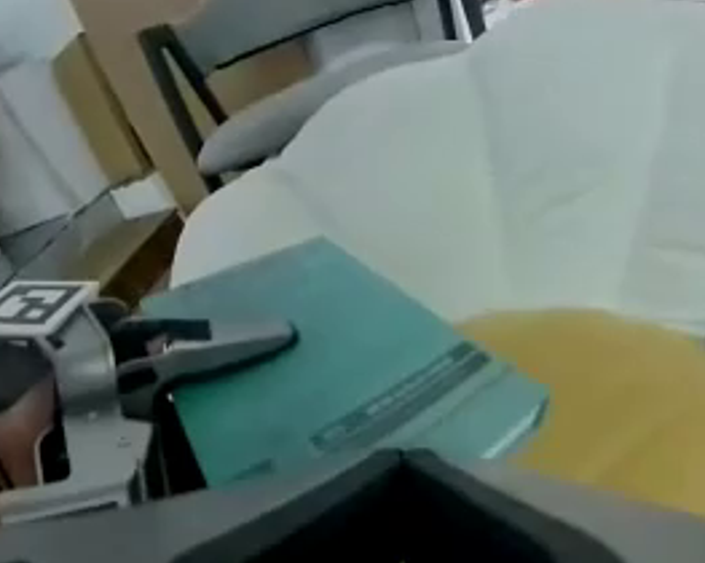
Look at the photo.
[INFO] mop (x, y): Not in view
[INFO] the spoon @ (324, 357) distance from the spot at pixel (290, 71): No spoon in this image
[INFO] seat pixel: (604, 162)
